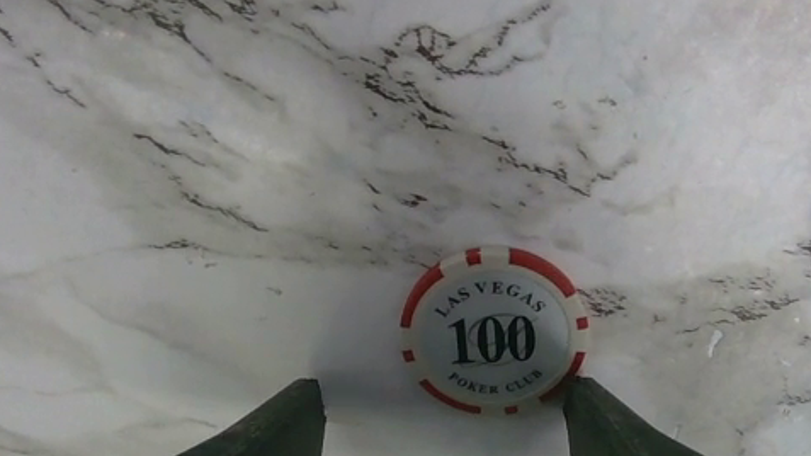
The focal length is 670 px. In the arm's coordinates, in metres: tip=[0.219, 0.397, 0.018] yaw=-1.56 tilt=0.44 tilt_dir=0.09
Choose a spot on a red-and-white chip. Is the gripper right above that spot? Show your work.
Red-and-white chip: pixel (495, 320)
Going straight down, the gripper lands at: (445, 387)
Offset right in the image: about 0.011 m
Offset up in the image: about 0.017 m
Image right, in the arm's axes = (cos(yaw), sin(yaw)) = (cos(-1.56), sin(-1.56)) = (0.011, -1.000)
Image up, in the arm's axes = (-sin(yaw), cos(yaw)) = (1.000, 0.011)
Move = offset right * image right + offset up * image up = 0.011 * (0.011, -1.000) + 0.017 * (1.000, 0.011) = (0.017, -0.011) m
New position = tip + move = (0.219, 0.397) + (0.017, -0.011) = (0.236, 0.386) m
Length of the move = sqrt(0.017^2 + (-0.011)^2) = 0.02025 m
Lined up (within 0.02 m)? 0.02025 >= 0.02, so no
